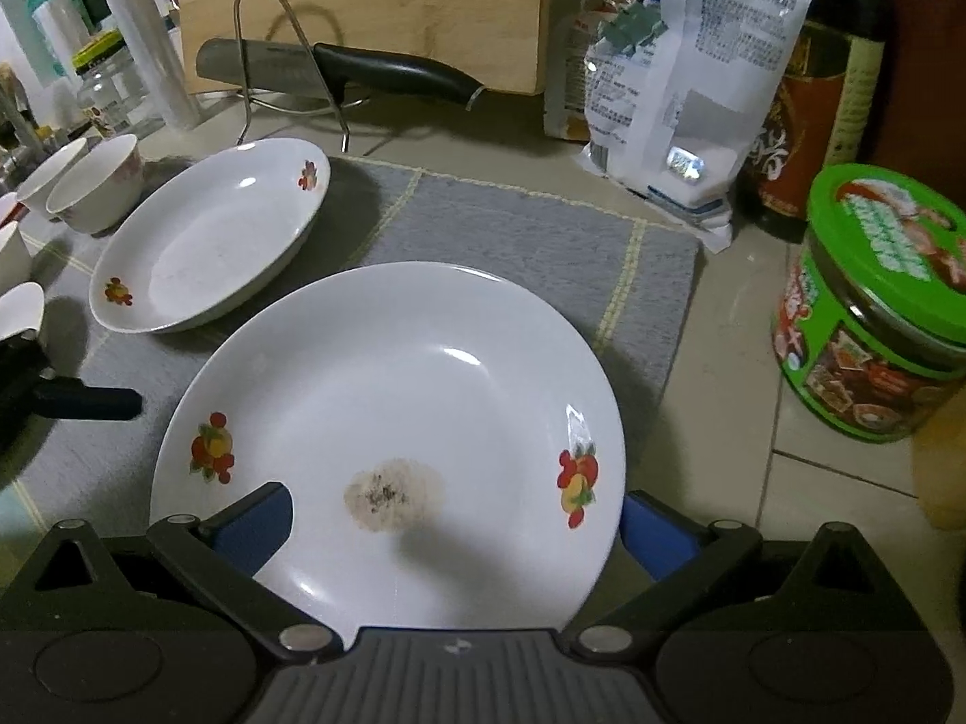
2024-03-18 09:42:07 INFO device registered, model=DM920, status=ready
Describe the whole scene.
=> A gripper with blue pads is positioned around a white plate with fruit decorations and a brownish stain near its middle. The plate is partly on a grey cloth with yellow lines, with another white dish and some small white bowls to the left. Behind and to the right are a black-handled knife, a wooden board, a white bag, a dark bottle and a jar with a green lid.
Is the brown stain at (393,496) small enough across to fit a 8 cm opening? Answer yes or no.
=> yes
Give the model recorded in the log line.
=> DM920
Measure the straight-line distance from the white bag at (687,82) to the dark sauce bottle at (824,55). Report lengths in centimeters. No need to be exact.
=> 7 cm
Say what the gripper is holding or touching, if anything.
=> The gripper's jaws are on either side of the stained white plate, but it isn't clear whether they are gripping it.
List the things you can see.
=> There are two white fruit-patterned dishes, small white bowls, a grey cloth, a knife, a wooden board, a wire stand, a white bag, a dark bottle, a green-lidded jar and a yellow-lidded jar.
